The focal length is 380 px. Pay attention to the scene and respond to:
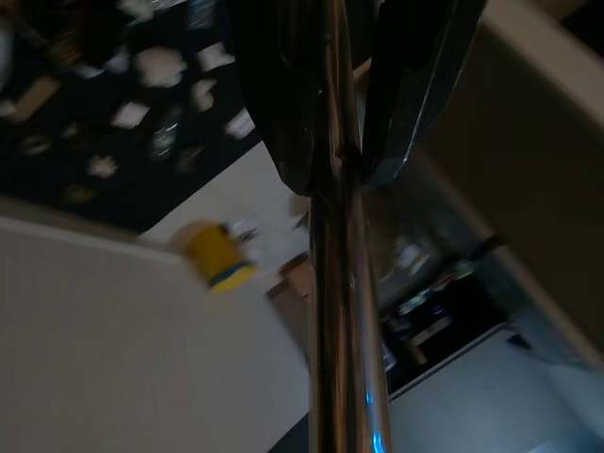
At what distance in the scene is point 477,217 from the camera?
1.163 meters

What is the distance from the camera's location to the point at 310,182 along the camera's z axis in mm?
90

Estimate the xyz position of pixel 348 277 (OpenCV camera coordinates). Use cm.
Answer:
(1.1, 1.0, 8.4)

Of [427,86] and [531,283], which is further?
[531,283]

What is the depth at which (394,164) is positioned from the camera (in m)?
0.088

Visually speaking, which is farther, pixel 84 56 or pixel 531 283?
pixel 531 283

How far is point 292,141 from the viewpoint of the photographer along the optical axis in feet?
0.255

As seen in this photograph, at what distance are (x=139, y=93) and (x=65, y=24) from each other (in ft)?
0.842

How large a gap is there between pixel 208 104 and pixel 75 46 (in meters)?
0.410

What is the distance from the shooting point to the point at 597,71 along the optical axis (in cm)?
108.7

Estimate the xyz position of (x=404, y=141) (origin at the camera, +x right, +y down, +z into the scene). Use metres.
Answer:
(0.022, -0.020, 0.080)

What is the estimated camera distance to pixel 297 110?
70 millimetres

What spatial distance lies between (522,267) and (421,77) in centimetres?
123.2

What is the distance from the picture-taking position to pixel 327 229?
88mm

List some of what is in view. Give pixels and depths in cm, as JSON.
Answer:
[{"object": "black mat", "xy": [86, 142], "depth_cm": 93.7}]

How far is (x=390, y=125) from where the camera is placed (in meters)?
0.076

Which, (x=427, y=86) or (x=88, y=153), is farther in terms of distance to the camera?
(x=88, y=153)

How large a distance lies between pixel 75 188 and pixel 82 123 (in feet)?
0.732
